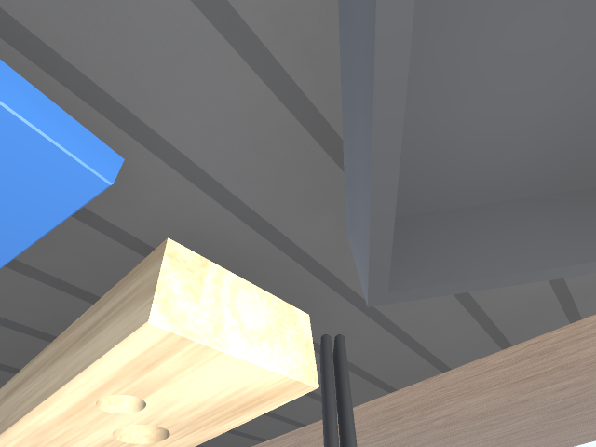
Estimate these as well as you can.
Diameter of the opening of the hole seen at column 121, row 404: 1.9 centimetres
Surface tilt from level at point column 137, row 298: 90°
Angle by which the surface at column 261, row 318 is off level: 90°
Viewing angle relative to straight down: 43°
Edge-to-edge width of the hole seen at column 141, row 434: 2.5 centimetres
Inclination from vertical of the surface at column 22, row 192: 90°
